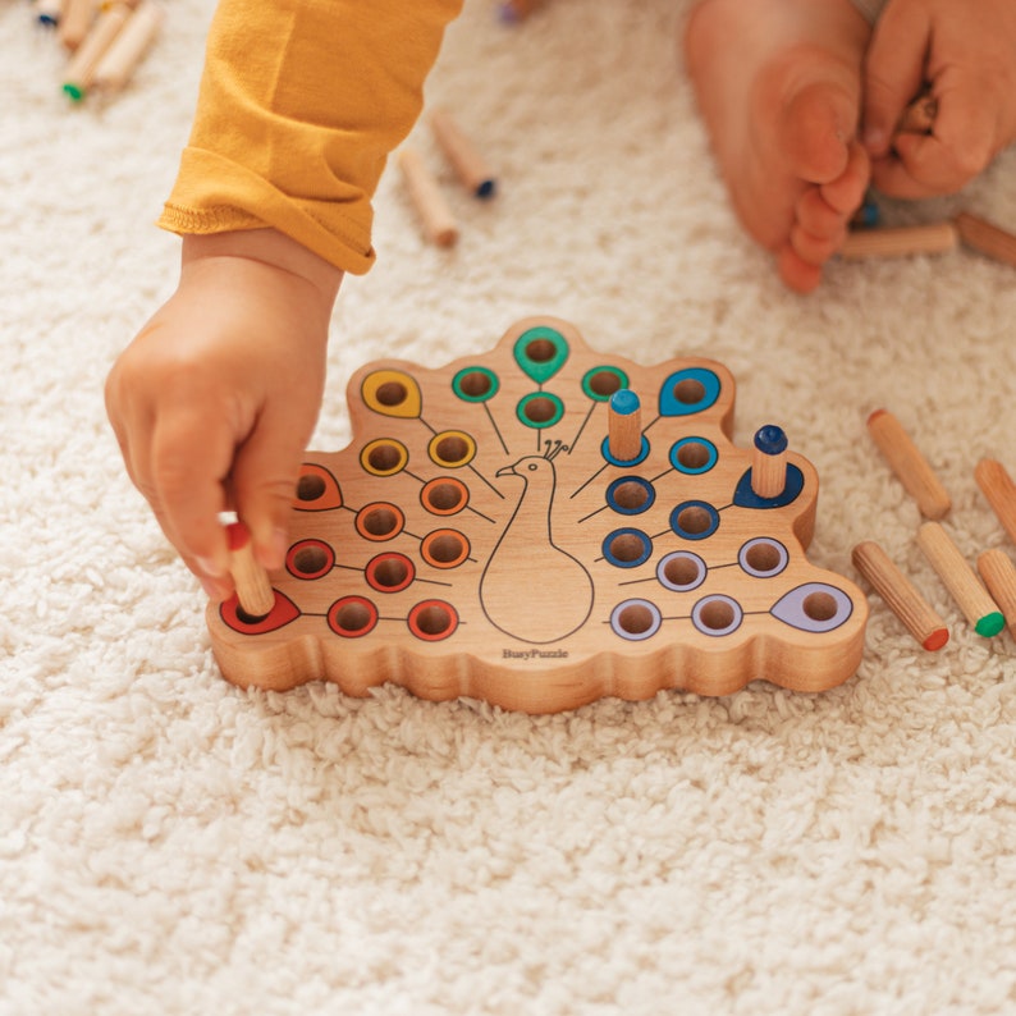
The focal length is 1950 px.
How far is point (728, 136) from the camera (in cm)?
77.5
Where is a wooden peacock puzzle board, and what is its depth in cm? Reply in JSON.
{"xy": [545, 543], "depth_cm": 62.5}
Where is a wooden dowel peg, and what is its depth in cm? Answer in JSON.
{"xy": [900, 241], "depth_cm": 74.9}
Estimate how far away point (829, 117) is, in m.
0.703
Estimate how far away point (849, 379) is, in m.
0.711
